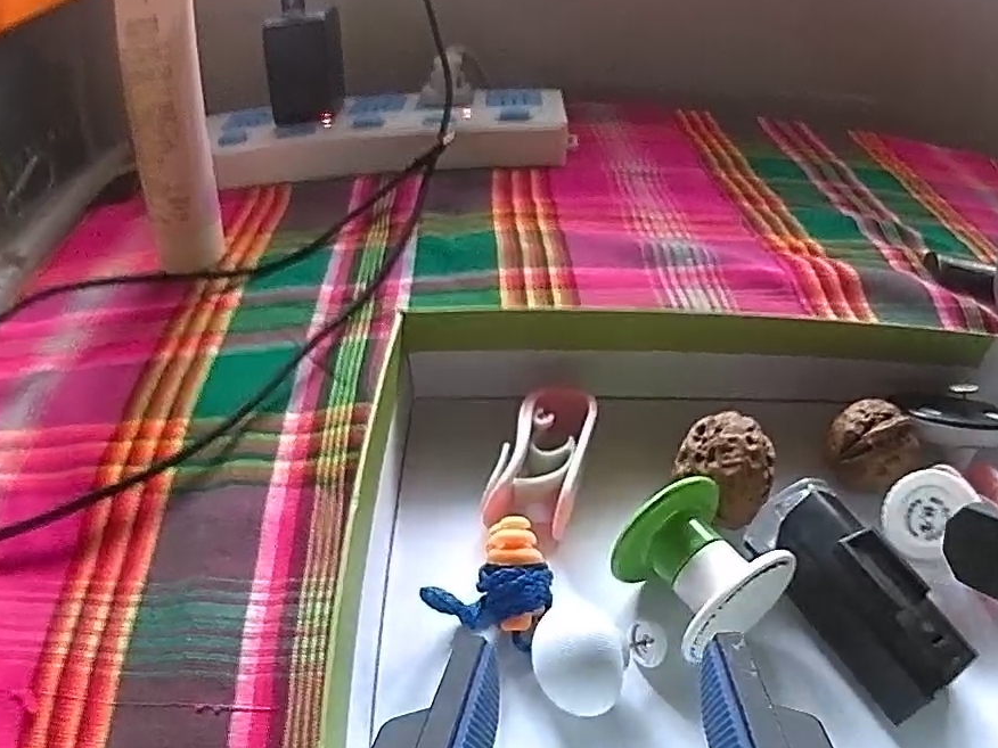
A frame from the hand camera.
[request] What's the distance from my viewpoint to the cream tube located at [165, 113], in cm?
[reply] 22.4cm
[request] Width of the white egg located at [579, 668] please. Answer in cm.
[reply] 2.0cm
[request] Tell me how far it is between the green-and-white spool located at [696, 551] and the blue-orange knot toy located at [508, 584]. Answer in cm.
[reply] 4.4cm
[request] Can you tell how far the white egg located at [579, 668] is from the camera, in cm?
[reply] 14.3cm
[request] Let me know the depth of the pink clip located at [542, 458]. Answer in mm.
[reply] 190mm
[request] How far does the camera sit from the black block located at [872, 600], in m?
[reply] 0.158m
